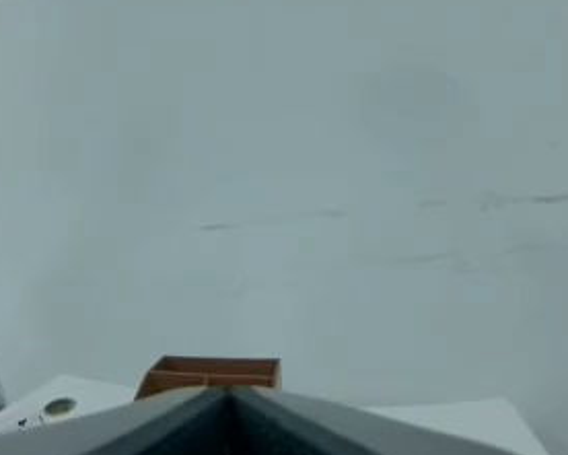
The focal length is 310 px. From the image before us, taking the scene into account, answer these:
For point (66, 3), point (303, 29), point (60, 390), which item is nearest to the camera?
point (60, 390)

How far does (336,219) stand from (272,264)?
0.522ft

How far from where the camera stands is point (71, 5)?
671 mm

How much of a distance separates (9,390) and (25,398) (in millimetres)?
711

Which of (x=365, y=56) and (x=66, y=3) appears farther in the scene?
(x=66, y=3)

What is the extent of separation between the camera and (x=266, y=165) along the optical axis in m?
0.634

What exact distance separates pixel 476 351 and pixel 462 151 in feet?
1.333

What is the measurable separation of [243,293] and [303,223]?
0.197 meters

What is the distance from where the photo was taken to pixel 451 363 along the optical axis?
611 mm

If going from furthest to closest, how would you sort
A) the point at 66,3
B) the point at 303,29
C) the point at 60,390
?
the point at 66,3
the point at 303,29
the point at 60,390

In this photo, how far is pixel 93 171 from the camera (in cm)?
68.9

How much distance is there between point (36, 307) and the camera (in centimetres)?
75.3

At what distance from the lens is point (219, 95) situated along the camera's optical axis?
0.636 meters

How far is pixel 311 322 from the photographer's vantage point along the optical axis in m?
0.642

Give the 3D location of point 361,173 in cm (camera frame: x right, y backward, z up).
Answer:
(15.2, -61.3, 10.4)

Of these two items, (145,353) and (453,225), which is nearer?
(453,225)

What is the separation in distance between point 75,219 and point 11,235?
12.23 inches

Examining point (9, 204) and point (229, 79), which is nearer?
point (229, 79)

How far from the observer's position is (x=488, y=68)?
0.564m

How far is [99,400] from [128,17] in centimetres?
90.1

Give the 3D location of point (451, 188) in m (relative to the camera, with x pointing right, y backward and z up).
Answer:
(0.330, -0.593, 0.076)

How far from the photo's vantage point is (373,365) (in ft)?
2.071

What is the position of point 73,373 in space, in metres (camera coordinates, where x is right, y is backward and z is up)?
(-0.624, -0.747, -0.451)
